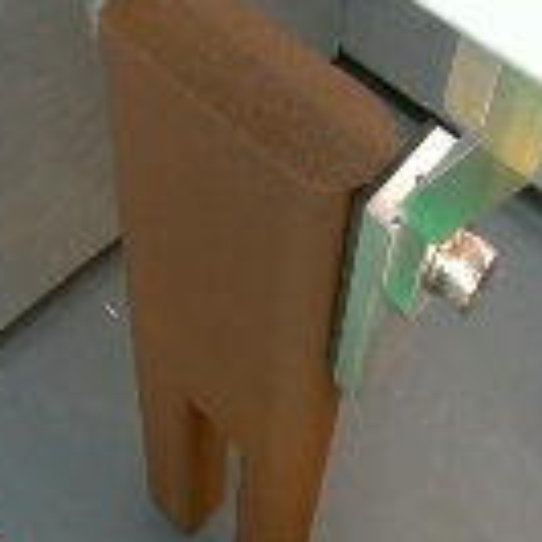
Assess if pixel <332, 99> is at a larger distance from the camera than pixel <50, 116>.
No
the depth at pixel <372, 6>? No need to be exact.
0.38 metres
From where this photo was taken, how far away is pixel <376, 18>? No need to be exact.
0.38 metres
